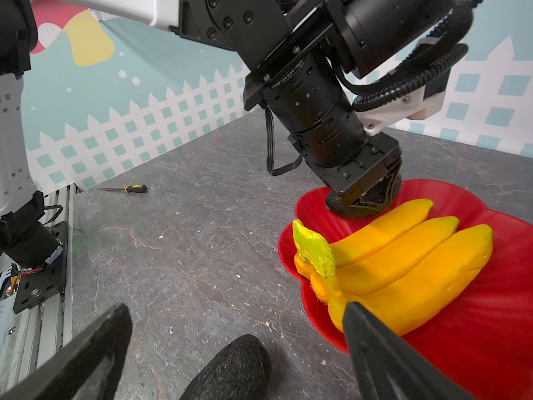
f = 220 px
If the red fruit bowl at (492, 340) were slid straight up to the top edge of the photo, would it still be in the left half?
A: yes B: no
B
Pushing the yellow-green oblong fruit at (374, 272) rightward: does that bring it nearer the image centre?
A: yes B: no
B
